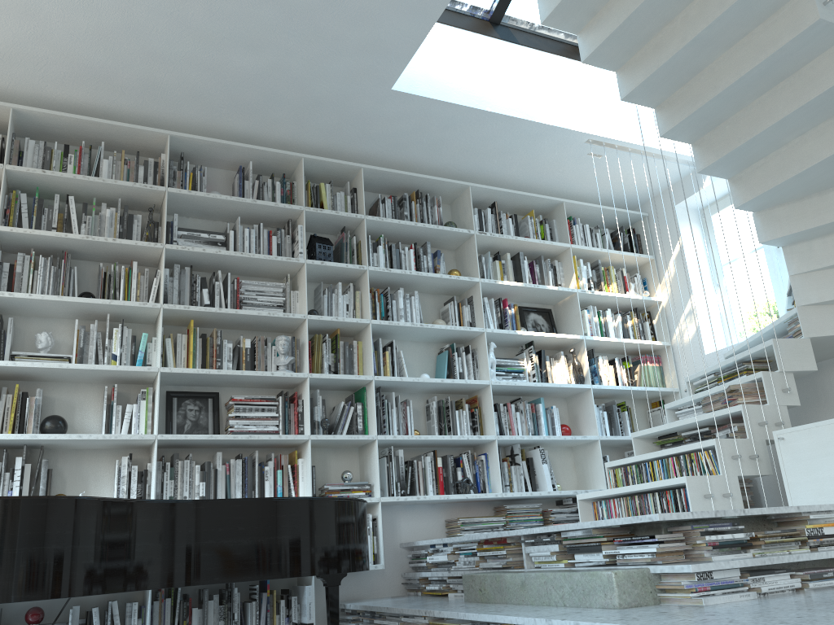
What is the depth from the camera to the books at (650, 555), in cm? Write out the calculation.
Edges: (616, 554), (683, 554)
Physical size across the view ≈ 25.7 cm
Size in the image = 683 - 616 = 67 px
Focal length ≈ 720 px
Distance = focal length · physical size / size in the image = 720 · 25.7 / 67 = 276.2 cm
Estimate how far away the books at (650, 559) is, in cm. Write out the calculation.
Edges: (616, 560), (684, 557)
Physical size across the view ≈ 26.3 cm
Size in the image = √((684 - 616)² + (560 - 557)²) = 68 px
Distance = focal length · physical size / size in the image = 720 · 26.3 / 68 = 278.5 cm
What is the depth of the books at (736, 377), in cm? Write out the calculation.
Edges: (722, 380), (753, 371)
Physical size across the view ≈ 18.6 cm
Size in the image = √((753 - 722)² + (380 - 371)²) = 32 px
Distance = focal length · physical size / size in the image = 720 · 18.6 / 32 = 418.5 cm
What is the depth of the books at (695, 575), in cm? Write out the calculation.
Edges: (661, 578), (740, 573)
Physical size across the view ≈ 28.3 cm
Size in the image = √((740 - 661)² + (578 - 573)²) = 79 px
Distance = focal length · physical size / size in the image = 720 · 28.3 / 79 = 257.9 cm
